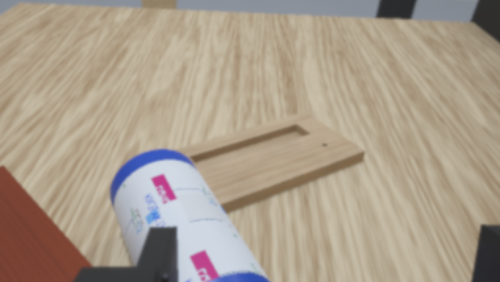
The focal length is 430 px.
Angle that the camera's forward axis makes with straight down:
58°
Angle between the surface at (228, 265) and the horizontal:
12°
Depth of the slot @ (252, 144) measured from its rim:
0.4 inches
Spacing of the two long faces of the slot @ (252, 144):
0.9 inches
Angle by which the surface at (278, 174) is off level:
1°
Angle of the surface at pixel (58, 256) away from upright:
90°
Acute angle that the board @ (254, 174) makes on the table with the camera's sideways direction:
34°
